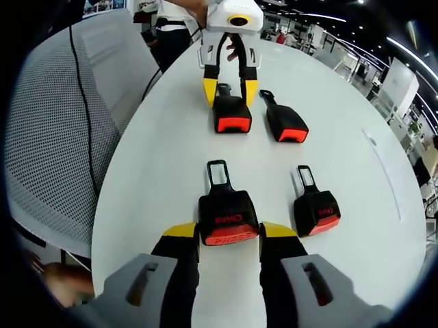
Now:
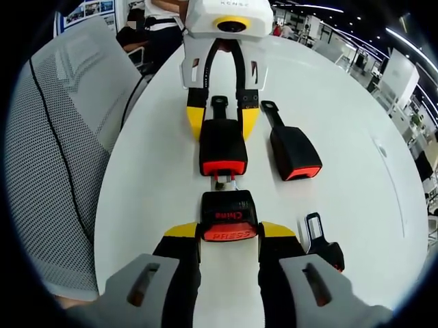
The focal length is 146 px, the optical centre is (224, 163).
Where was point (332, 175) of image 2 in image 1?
[321, 146]
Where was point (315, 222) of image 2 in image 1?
[306, 172]
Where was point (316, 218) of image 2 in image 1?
[307, 169]
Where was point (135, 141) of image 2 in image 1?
[153, 111]
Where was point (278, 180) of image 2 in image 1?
[272, 141]
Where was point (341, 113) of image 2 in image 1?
[332, 106]
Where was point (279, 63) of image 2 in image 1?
[278, 65]
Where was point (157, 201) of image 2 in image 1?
[171, 150]
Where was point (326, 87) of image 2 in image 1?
[319, 86]
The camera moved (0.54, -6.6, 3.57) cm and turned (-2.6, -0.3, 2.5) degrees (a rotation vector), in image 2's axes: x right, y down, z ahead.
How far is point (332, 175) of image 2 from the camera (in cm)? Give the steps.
In image 1: (321, 146)
Lens distortion: too large to triangulate
Depth by eye ~ 18.0 cm
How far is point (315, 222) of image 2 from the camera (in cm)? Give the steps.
In image 1: (306, 172)
Lens distortion: too large to triangulate
Depth by eye ~ 13.5 cm
